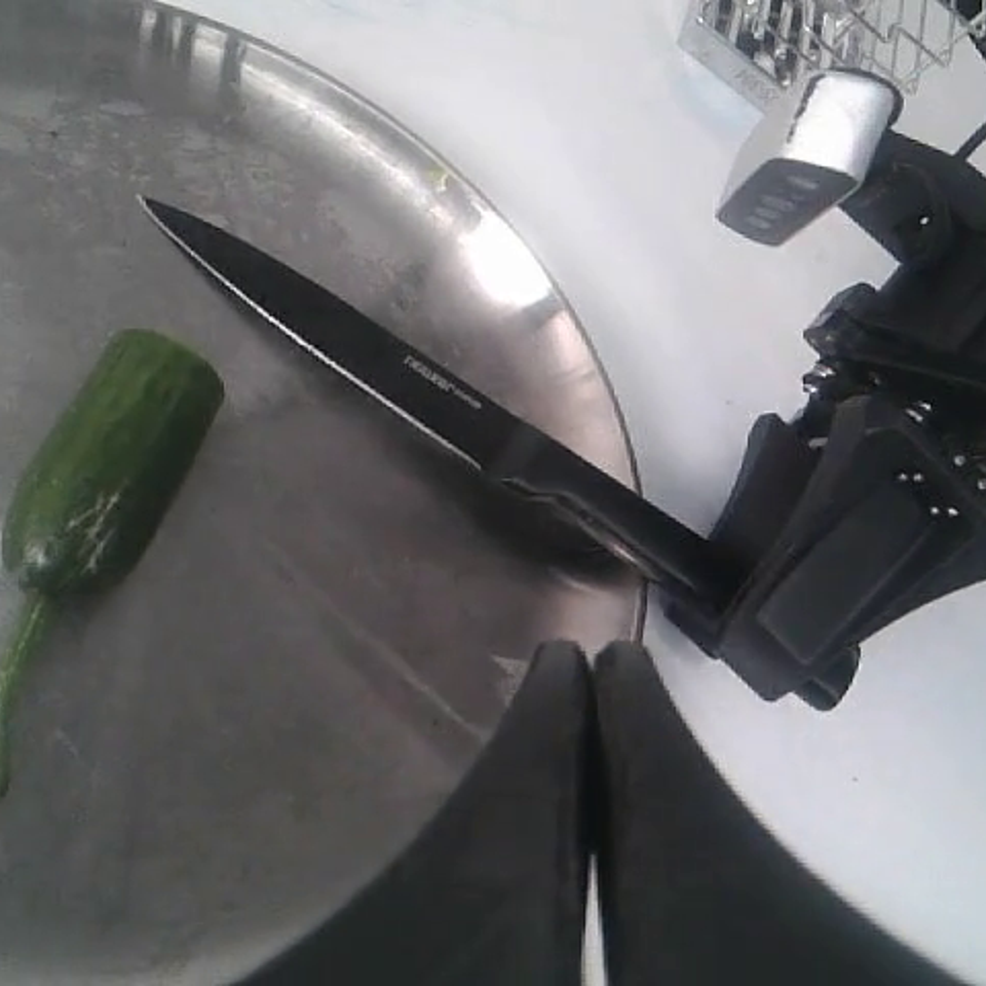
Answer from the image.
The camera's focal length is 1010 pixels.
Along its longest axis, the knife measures 182 mm.
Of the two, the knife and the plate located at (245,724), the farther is the knife.
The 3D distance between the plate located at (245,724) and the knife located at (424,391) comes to 92 mm.
